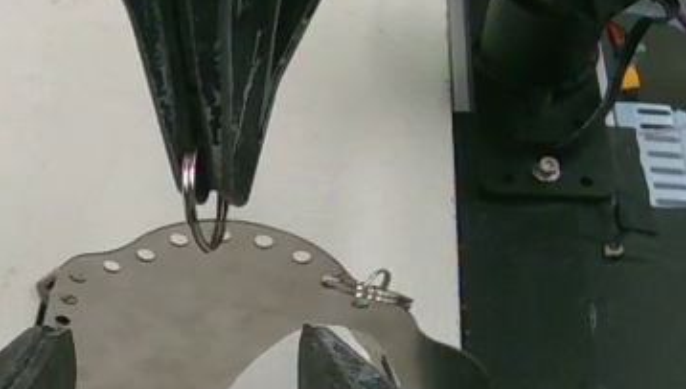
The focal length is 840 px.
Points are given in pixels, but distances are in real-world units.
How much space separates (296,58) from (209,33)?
14.71 inches

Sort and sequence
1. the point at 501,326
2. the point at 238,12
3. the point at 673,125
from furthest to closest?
the point at 673,125 → the point at 501,326 → the point at 238,12

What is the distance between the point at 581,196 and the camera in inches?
18.39

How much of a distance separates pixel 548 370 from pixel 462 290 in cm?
5.6

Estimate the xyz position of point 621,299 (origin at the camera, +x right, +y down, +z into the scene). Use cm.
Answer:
(13.4, 5.3, 43.7)

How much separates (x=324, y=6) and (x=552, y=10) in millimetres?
159

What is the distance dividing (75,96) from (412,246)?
22.6 centimetres

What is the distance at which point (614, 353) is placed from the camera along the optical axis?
420 millimetres

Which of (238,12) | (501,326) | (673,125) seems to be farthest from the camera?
(673,125)

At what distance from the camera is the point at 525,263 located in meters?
0.447

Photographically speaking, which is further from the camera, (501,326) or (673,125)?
(673,125)

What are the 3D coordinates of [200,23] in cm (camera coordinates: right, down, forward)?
(-2.7, -3.1, 15.4)

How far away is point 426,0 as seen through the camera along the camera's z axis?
0.558 metres

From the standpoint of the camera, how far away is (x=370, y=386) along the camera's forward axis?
111 mm

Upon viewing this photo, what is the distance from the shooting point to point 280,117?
49.7cm

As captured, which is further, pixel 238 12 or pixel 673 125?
pixel 673 125

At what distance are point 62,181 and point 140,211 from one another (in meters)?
0.054

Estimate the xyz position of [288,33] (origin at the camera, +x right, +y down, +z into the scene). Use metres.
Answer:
(-0.012, -0.034, 0.182)

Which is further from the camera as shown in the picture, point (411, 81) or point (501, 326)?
point (411, 81)

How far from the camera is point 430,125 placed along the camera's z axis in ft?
1.631

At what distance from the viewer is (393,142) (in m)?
0.489

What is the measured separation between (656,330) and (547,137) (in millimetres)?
115

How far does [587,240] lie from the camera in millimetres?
456
